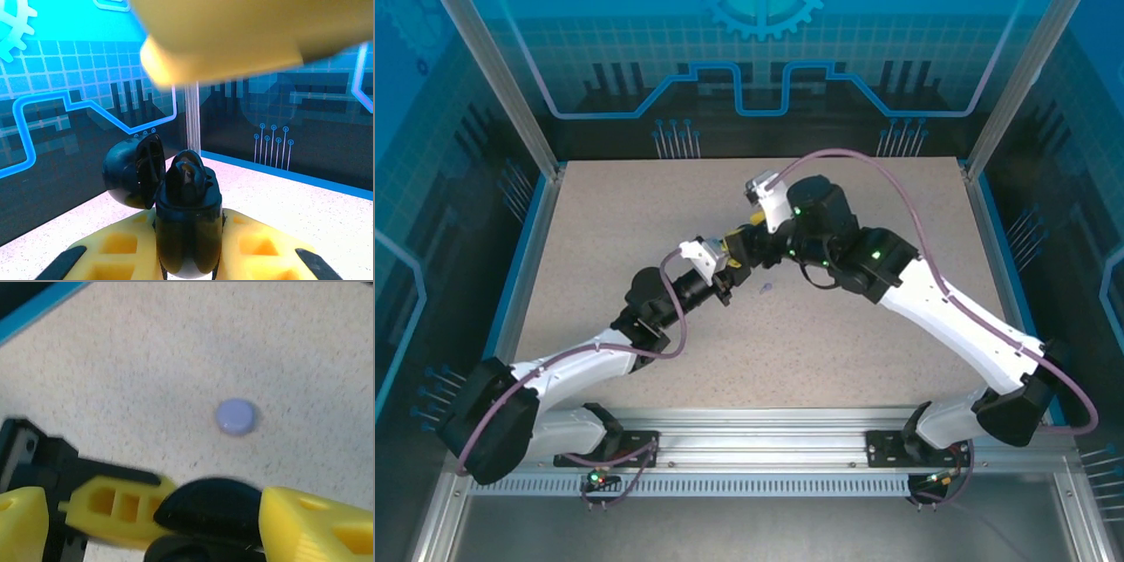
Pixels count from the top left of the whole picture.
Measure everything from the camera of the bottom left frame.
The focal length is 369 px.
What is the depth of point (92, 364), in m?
0.58
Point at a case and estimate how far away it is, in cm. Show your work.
Position in the image: (208, 508)
Edges: (206, 534), (219, 477)
Size in the image = sqrt((219 - 206)^2 + (534 - 477)^2) = 58 px
Actual size ≈ 2.1 cm
Depth = focal length * actual size / size in the image = 369 * 2.1 / 58 = 13.4 cm
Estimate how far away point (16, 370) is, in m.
0.61
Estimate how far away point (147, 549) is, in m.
0.13
